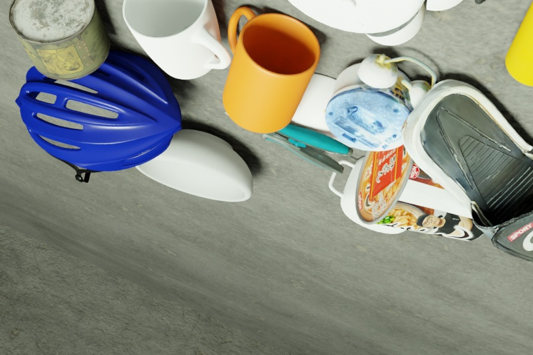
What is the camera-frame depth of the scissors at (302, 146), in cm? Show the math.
Edge pixels: (262, 134), (343, 172)
True size parallel to the image plane ≈ 9.7 cm
Size in pixels = √((343 − 262)² + (172 − 134)²) = 89 px
Focal length ≈ 620 px
Distance = focal length × true size ÷ size in pixels = 620 × 9.7 ÷ 89 = 67.6 cm
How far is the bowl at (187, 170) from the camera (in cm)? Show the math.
Edge pixels: (143, 163), (249, 198)
True size parallel to the image plane ≈ 16.2 cm
Size in pixels = √((249 − 143)² + (198 − 163)²) = 112 px
Distance = focal length × true size ÷ size in pixels = 620 × 16.2 ÷ 112 = 89.7 cm
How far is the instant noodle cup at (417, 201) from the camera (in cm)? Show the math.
Edge pixels: (373, 151), (461, 240)
True size parallel to the image plane ≈ 13.5 cm
Size in pixels = √((461 − 373)² + (240 − 151)²) = 125 px
Distance = focal length × true size ÷ size in pixels = 620 × 13.5 ÷ 125 = 67.0 cm
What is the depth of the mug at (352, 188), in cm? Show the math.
Edge pixels: (340, 160), (378, 232)
True size parallel to the image plane ≈ 10.3 cm
Size in pixels = √((378 − 340)² + (232 − 160)²) = 81 px
Distance = focal length × true size ÷ size in pixels = 620 × 10.3 ÷ 81 = 78.8 cm
